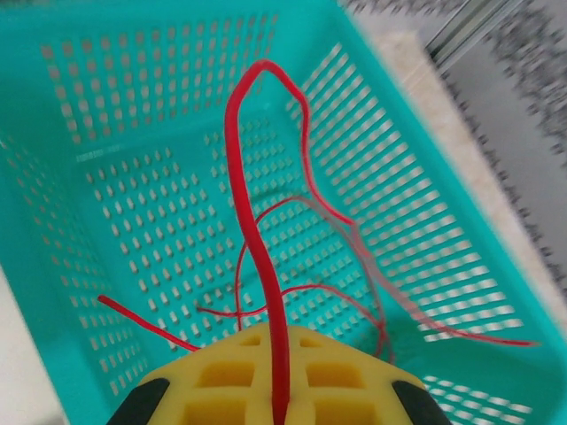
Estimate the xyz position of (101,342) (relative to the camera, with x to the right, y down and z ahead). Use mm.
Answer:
(-82, 59, 162)

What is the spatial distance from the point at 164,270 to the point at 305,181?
14.8 centimetres

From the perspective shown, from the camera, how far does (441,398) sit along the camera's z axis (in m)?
0.259

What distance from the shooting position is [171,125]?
0.285 meters

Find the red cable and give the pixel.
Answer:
(257, 239)

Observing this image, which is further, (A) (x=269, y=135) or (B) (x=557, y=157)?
(B) (x=557, y=157)

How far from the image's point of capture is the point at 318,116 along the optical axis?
1.020 feet

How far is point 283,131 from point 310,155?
3.5cm

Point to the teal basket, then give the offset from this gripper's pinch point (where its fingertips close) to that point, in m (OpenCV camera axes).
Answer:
(142,97), offset (-0.098, -0.119, 0.156)

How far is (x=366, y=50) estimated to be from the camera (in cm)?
26.4

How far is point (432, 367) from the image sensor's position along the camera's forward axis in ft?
0.938

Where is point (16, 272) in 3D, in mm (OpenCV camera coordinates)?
(-103, 22, 135)

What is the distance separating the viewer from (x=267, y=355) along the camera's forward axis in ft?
0.241

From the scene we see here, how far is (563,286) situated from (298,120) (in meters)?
0.432

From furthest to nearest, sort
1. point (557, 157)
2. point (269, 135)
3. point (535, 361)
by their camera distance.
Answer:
point (557, 157), point (269, 135), point (535, 361)

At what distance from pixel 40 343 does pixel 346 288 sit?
22.9 centimetres

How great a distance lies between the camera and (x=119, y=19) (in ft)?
0.645

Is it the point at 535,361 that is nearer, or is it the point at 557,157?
the point at 535,361

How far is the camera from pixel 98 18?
0.190m
